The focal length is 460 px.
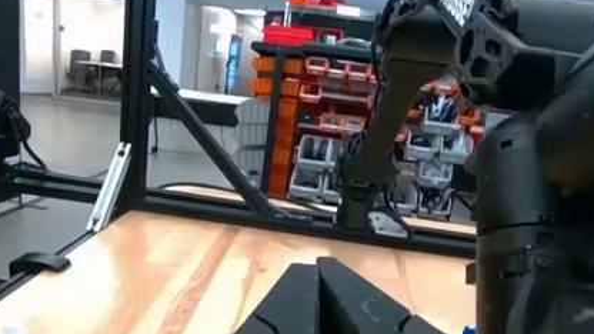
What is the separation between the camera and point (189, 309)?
46.3cm

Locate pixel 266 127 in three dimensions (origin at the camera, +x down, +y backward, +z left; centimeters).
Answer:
(-22.4, -271.2, 18.1)

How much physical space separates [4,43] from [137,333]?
9.804ft

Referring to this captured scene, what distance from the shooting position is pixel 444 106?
2215 mm

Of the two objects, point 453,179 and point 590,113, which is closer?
point 590,113

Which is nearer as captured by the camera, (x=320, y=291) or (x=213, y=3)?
(x=320, y=291)

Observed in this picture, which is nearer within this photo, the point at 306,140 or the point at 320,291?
the point at 320,291

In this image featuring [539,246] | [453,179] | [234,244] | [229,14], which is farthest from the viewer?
[229,14]

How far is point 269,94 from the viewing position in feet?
8.894

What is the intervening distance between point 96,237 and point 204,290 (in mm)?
200

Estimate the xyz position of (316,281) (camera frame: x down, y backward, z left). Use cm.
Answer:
(2.2, -9.0, -0.4)

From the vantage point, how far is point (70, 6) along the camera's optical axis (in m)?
4.191

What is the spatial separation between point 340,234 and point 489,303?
1.715 ft

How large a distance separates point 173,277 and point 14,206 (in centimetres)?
300.2

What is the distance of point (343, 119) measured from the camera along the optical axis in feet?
8.280

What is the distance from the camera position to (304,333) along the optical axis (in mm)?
68

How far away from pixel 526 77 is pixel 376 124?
1.341 ft

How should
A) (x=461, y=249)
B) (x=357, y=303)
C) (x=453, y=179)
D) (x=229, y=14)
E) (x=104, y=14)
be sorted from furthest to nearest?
1. (x=229, y=14)
2. (x=104, y=14)
3. (x=453, y=179)
4. (x=461, y=249)
5. (x=357, y=303)

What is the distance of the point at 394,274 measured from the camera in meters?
0.621

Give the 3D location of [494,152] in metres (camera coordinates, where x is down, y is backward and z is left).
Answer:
(-0.006, -0.217, -0.090)

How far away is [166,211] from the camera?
28.87 inches

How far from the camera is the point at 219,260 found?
58.6 cm

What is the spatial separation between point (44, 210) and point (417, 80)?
3086 millimetres
